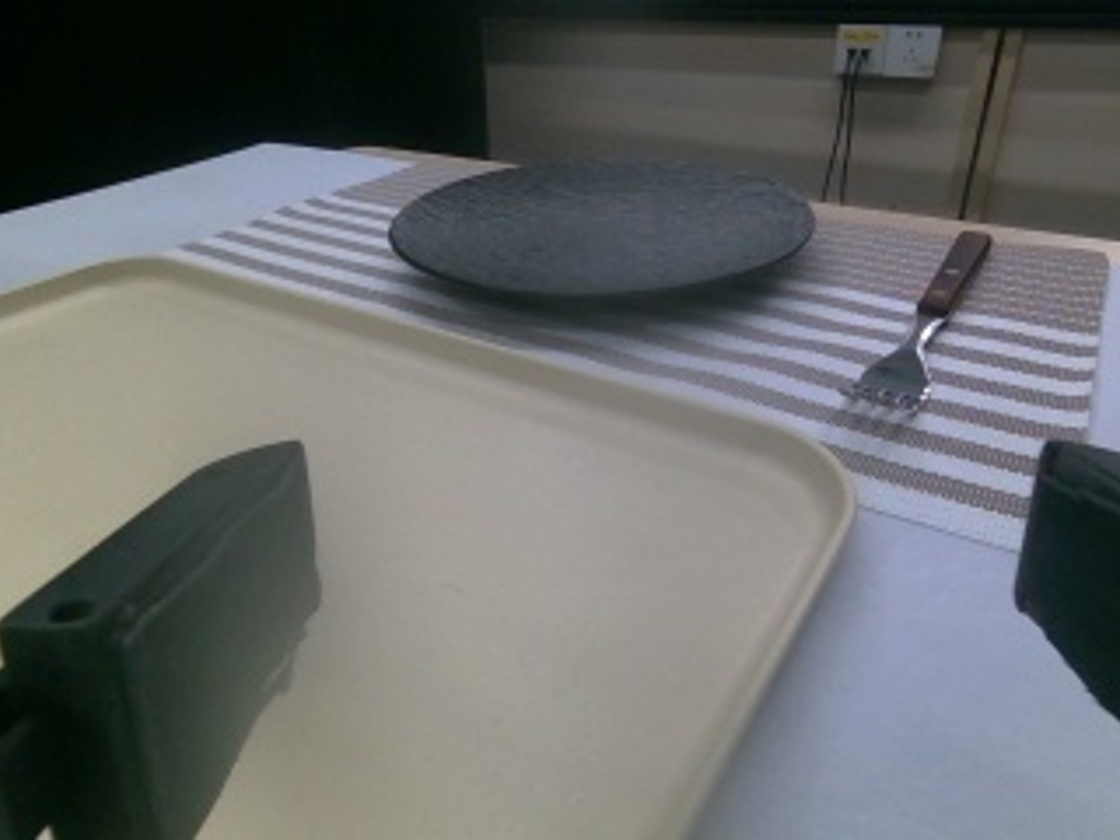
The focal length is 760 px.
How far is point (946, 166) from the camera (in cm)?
134.1
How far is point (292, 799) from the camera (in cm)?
14.5
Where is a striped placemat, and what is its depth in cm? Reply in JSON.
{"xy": [754, 344], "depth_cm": 30.0}
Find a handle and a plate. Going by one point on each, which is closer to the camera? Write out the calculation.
Handle: pixel (971, 246), depth ≈ 35.6 cm
Plate: pixel (568, 229), depth ≈ 40.6 cm
Depths: 35.6 < 40.6
Closer to the camera: handle
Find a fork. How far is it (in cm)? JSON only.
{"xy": [894, 386], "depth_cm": 26.8}
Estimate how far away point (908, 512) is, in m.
0.211
